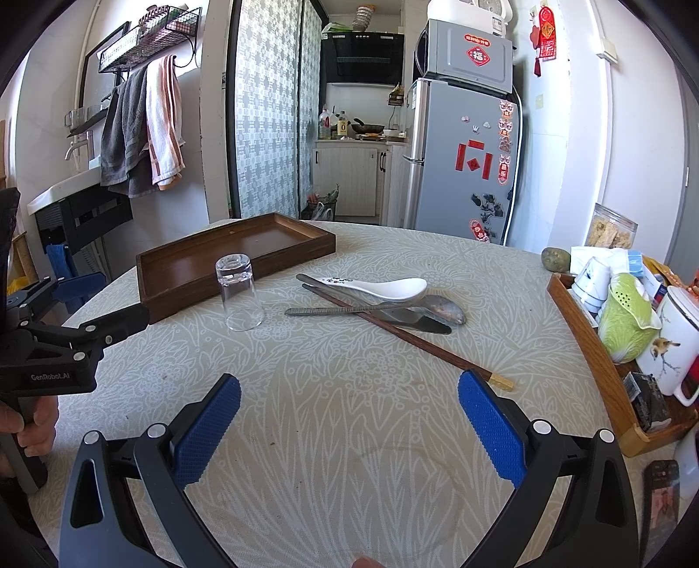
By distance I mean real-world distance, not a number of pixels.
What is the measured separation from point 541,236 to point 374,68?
225.1 cm

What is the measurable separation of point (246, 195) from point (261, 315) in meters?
1.00

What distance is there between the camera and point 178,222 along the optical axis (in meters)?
0.76

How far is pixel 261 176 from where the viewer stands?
119.1cm

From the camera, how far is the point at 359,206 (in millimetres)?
2224

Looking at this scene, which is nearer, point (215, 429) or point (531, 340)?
point (215, 429)

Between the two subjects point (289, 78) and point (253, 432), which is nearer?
point (253, 432)

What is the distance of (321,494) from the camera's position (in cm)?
12.4

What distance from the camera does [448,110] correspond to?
0.69m

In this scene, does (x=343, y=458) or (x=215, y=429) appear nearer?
(x=215, y=429)

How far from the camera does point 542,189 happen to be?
26.29 inches

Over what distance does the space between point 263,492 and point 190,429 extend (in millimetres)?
94

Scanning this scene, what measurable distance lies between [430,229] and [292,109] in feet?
4.08

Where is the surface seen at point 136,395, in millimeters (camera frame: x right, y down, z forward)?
(-180, 85, 162)

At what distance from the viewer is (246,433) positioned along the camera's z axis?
154 mm

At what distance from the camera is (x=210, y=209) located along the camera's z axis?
754 mm

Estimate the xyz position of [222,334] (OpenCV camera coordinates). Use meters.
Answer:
(-0.123, 0.038, 0.237)

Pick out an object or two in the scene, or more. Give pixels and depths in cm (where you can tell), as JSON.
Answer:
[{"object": "snack jar", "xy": [612, 230]}, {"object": "phone", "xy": [662, 494]}, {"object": "empty dark wooden tray", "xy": [197, 267], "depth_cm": 33.4}, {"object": "white ceramic spoon", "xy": [385, 289], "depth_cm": 29.7}, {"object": "metal spoon", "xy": [441, 308], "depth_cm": 27.8}, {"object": "upside-down clear glass", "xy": [239, 292]}]
